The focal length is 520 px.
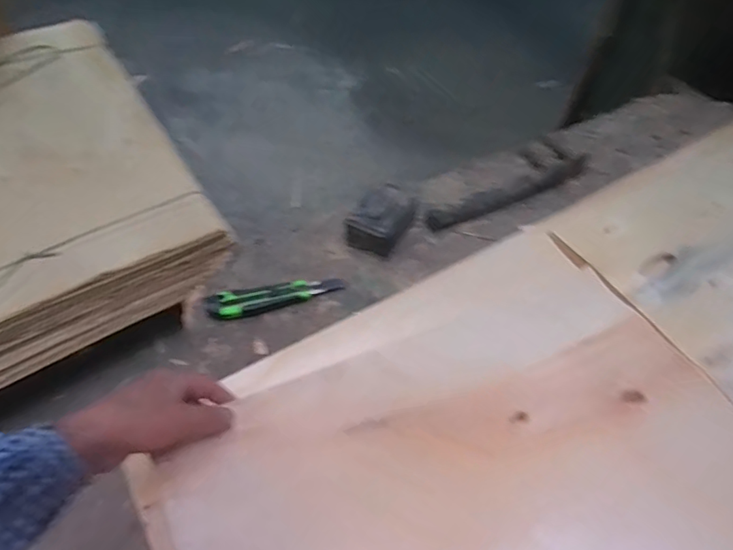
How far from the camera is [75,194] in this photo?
58.64 inches

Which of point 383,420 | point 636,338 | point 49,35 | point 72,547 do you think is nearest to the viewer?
point 383,420

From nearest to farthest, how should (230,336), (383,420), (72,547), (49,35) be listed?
1. (383,420)
2. (230,336)
3. (72,547)
4. (49,35)

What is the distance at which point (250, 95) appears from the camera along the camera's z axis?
2243mm

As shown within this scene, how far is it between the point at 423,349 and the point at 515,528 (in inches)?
8.11

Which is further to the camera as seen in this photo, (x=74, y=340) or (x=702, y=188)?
(x=74, y=340)

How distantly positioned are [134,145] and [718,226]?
153.6 cm

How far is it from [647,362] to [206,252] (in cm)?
112.7

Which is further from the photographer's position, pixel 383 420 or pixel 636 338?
pixel 636 338

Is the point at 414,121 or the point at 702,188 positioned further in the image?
the point at 414,121

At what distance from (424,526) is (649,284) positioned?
0.427 metres

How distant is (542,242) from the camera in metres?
0.723

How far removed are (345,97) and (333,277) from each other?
172.7 cm

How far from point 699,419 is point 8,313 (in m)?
1.364

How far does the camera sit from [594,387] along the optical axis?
0.594 metres

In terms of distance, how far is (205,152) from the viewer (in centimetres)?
204.2

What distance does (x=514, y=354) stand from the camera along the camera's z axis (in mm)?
621

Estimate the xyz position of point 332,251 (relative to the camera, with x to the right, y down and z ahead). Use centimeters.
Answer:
(-5.2, -3.7, 80.5)

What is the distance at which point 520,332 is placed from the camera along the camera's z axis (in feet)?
2.102

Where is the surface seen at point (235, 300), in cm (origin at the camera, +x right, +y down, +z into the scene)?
(-18.2, 3.6, 72.8)

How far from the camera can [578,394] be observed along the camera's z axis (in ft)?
1.935

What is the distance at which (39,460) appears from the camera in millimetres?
383

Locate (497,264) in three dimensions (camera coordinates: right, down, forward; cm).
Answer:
(17.8, -1.4, 69.9)
